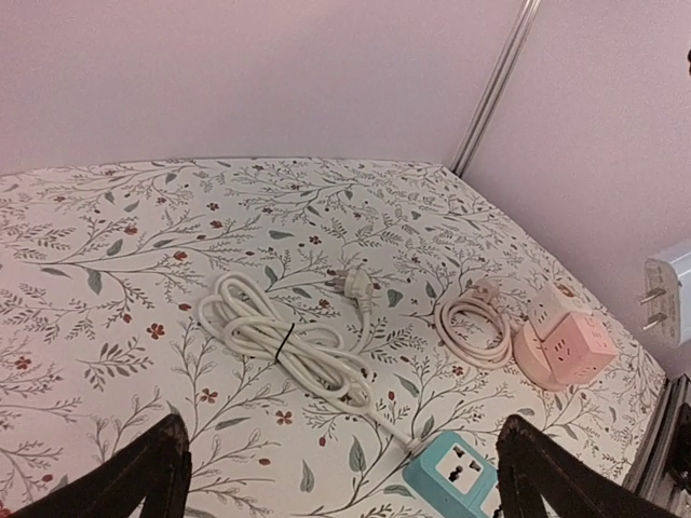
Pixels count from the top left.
At what distance from the camera does pixel <415, 226> appear in metres? Digits only. 0.582
Check: pixel <347, 502> nearer than 0.17 m to camera? Answer yes or no. No.
For this image, is pixel <214, 263> less than 0.2 m away from the camera? Answer yes or no. No.
In this picture, how far from the camera is pixel <559, 438> in metres? Digits only. 0.320
Would pixel <356, 434> be more than 0.5 m from the camera in this shot? Answer yes or no. No.
Determine whether pixel <357, 392> is positioned at a distance of less than 0.7 m from the camera. Answer yes or no. Yes.
From the camera, how far is pixel <89, 389> in metres? Digits only. 0.229
